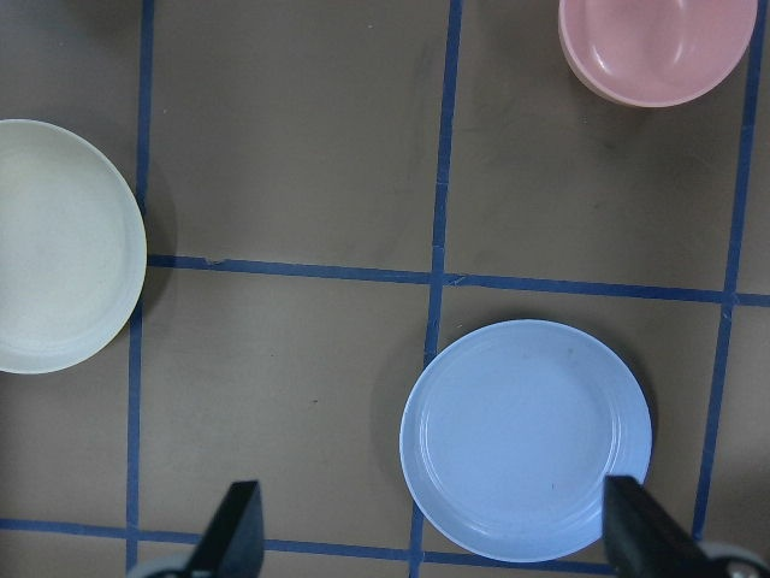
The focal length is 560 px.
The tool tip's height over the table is twelve inches.
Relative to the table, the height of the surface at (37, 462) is zero inches.
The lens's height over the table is eighteen inches.
